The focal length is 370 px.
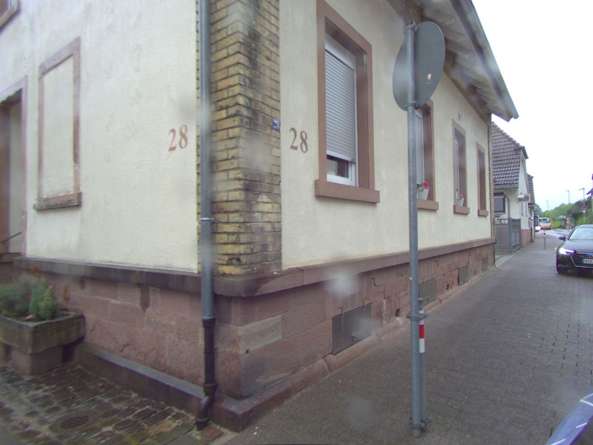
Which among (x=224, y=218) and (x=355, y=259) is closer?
(x=224, y=218)

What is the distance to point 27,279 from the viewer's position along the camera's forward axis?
15.5 feet

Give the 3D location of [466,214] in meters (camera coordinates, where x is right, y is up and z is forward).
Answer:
(4.19, 0.18, 9.06)

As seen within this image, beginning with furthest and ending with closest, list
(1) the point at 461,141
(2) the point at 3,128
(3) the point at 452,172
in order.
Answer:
1. (1) the point at 461,141
2. (3) the point at 452,172
3. (2) the point at 3,128

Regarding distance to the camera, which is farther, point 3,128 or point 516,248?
point 516,248

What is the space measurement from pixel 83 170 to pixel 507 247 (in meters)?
19.2

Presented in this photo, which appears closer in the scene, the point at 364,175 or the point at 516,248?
the point at 364,175

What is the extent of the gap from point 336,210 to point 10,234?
624cm

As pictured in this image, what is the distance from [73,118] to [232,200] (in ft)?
10.5

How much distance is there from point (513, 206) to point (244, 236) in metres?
23.8

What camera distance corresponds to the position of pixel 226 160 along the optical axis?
9.64 ft

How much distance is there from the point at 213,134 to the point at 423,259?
454cm

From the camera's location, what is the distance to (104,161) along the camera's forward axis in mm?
4231

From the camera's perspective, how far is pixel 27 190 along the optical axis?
565 centimetres

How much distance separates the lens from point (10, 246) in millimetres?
6712

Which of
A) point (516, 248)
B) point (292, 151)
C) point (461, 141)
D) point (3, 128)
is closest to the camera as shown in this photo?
point (292, 151)

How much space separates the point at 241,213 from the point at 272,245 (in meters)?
0.44

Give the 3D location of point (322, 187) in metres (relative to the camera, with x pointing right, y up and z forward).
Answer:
(0.27, 0.34, 3.74)

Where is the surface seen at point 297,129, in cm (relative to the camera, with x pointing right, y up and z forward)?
(0, 85, 349)

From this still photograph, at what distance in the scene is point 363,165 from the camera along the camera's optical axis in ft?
15.9

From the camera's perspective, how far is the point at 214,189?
2966 mm

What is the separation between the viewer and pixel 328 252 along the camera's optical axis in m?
3.90

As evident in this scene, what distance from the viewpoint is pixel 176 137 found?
3409mm
